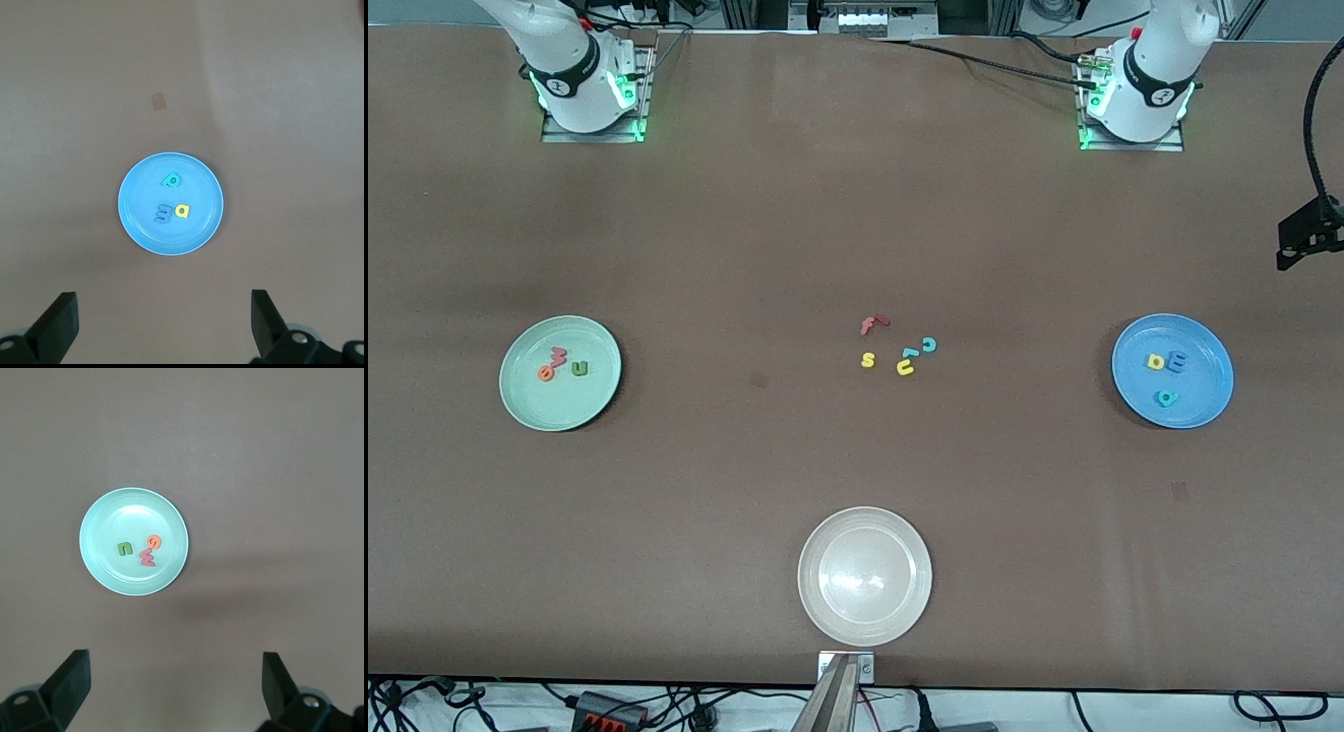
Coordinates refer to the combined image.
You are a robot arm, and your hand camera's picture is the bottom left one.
Prompt: how far left or right do the fingers have to go to be in line with the green plate seen at (106, 530)
Response: Roughly 6.2 inches to the left for the green plate seen at (106, 530).

Prompt: How far ahead of the fingertips is the green plate seen at (106, 530), measured along the gripper's pointing direction?
Response: About 15.6 inches along the axis.

Prompt: in gripper-cam coordinates, is the green plate seen at (106, 530) an up move or a down move?
Response: In the picture, up.

